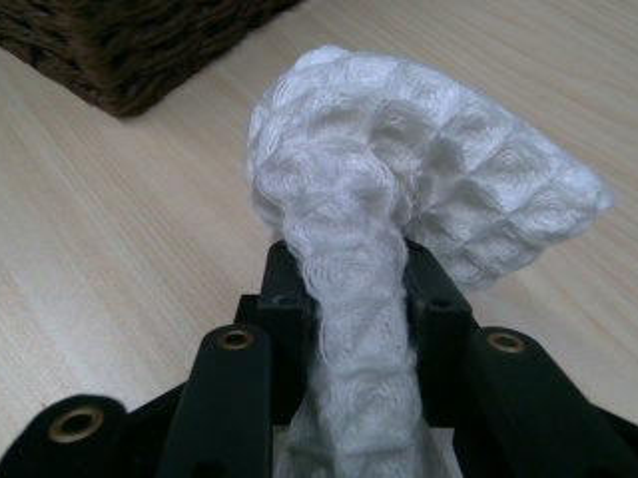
Input: Who's farther from the camera here, the surface at (144, 365) or the cloth at (397, 188)?
Options: the surface at (144, 365) | the cloth at (397, 188)
Output: the surface at (144, 365)
Input: Quick one: depth of the surface at (114, 230)?
Options: 93 millimetres | 281 millimetres | 162 millimetres
Output: 162 millimetres
Input: What's the depth of the surface at (182, 84) in this frame?
Options: 201 millimetres | 398 millimetres
Output: 201 millimetres
Input: Would the surface at (154, 144) be more than 100 millimetres from the camera in this shot?
Options: Yes | No
Output: Yes
Input: From where this photo was taken, how far away is the surface at (625, 303)?
Options: 163 millimetres | 298 millimetres | 548 millimetres | 89 millimetres
Output: 163 millimetres
Input: Find the distance between the surface at (26, 315) and the camera.
Options: 288 millimetres | 144 millimetres
Output: 144 millimetres
